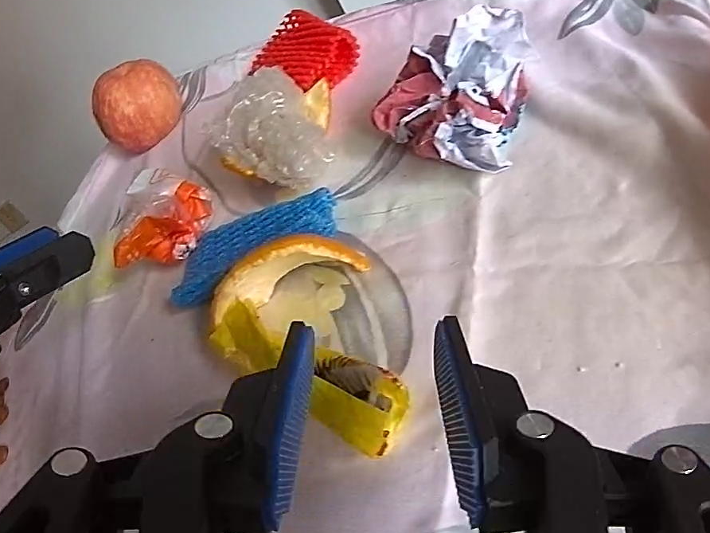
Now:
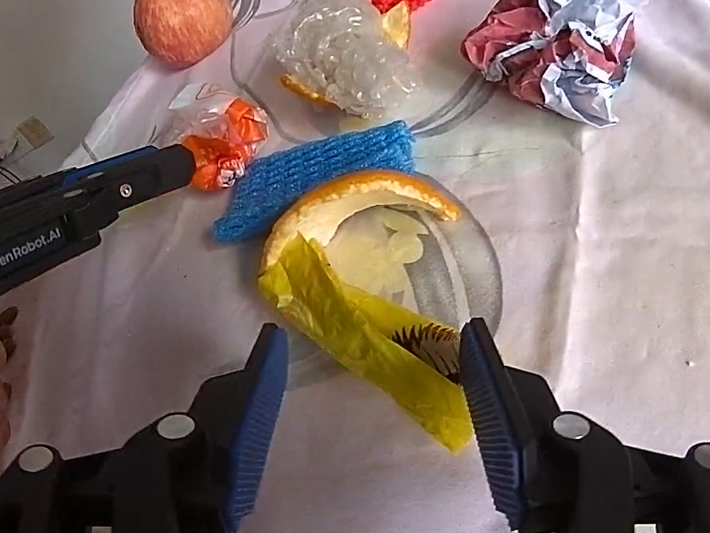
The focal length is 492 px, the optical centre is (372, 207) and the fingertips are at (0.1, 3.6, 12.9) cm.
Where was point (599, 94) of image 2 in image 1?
[486, 144]
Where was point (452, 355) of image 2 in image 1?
[355, 377]
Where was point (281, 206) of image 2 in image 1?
[223, 273]
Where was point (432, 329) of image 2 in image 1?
[340, 360]
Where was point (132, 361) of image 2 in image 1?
[112, 415]
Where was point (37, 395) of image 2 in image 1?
[30, 453]
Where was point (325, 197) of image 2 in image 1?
[254, 262]
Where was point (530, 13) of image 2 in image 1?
[428, 77]
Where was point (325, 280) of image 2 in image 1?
[255, 331]
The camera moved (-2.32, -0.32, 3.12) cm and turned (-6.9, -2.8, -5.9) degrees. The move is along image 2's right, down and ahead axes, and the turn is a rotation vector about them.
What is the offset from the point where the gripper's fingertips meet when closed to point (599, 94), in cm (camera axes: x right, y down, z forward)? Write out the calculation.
In image 1: (486, 144)
Lens distortion: too large to triangulate
Depth by eye ≈ 17.0 cm
Right of the camera ≈ 8.7 cm
Down from the camera ≈ -4.3 cm
Offset = (right, down, depth) - fingertips = (8.7, -4.3, 17.0) - (0.1, 3.6, 12.9) = (8.6, -7.9, 4.1) cm
Between the fingers? no
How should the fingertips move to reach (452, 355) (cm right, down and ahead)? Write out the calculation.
In image 1: (355, 377)
Lens distortion: small
Without the rotation = (355, 377) rotated by (6.9, 2.8, 5.9) degrees = (365, 312)
Shift in x = 365 - 452 = -87 px
Pixels from centre = 365 - 372 = -7 px
Depth = (focal length * move right - pixels from centre * move ahead) / shift = (492 * (-2.32) - (-7) * 3.12) / (-87) = (-1141.44 - (-21.84)) / (-87) = -1119.6 / (-87) = 12.9 cm
Right of the camera ≈ 2.2 cm
Down from the camera ≈ 4.1 cm
Offset = (right, down, depth) - fingertips = (2.2, 4.1, 12.9) - (0.1, 3.6, 12.9) = (2.1, 0.5, 0.0) cm
Between the fingers? maybe
